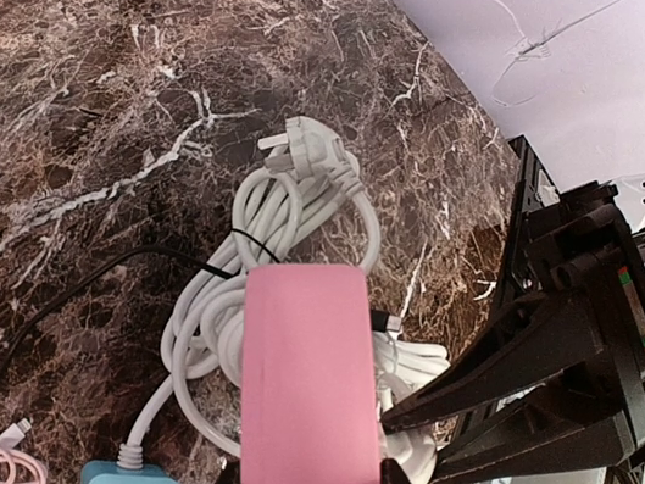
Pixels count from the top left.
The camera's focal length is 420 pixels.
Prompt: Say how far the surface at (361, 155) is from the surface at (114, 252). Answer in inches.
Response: 9.1 inches

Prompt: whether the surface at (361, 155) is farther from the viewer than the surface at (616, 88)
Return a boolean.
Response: False

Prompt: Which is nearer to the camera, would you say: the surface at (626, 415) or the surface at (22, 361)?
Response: The surface at (626, 415)

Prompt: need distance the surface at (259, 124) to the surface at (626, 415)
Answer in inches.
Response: 11.4 inches

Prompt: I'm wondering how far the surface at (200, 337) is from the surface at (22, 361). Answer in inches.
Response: 3.8 inches

